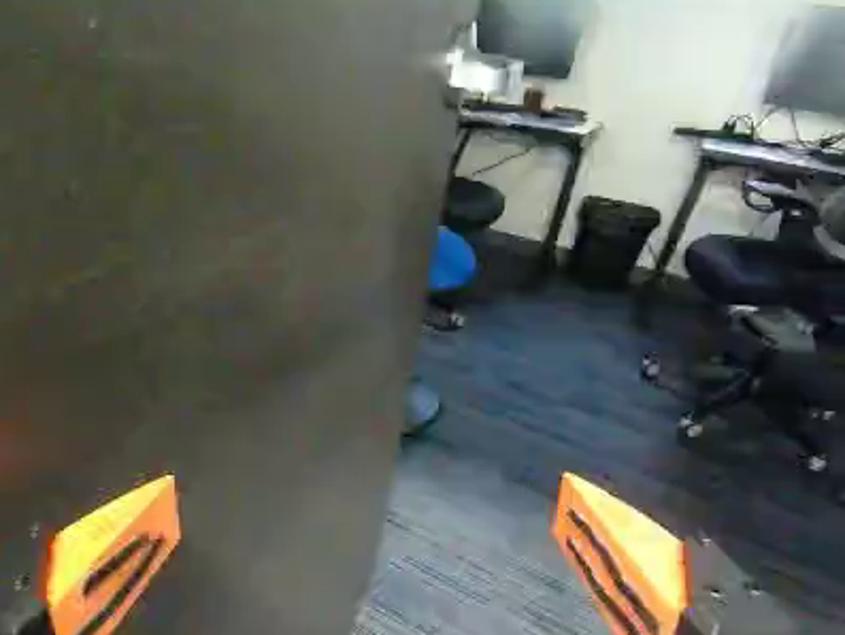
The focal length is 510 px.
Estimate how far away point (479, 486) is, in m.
1.399
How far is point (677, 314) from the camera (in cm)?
246.1
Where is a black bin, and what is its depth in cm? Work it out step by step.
Pixel: (614, 229)
Edges: (578, 237), (642, 252)
Apparent span = sqrt((642 - 578)**2 + (252 - 237)**2) = 66 px
Actual span ~ 32.4 cm
Distance from the camera = focal length * actual span / apparent span = 510 * 32.4 / 66 = 250.4 cm
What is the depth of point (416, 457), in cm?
146.7
